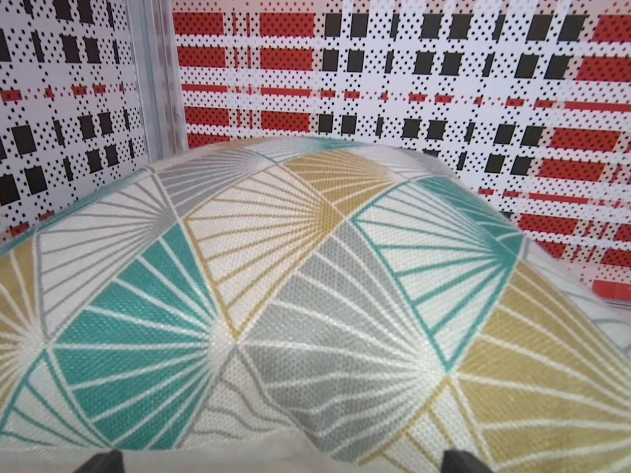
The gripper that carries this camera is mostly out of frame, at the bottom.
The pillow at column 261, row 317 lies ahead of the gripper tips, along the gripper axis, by 5cm.
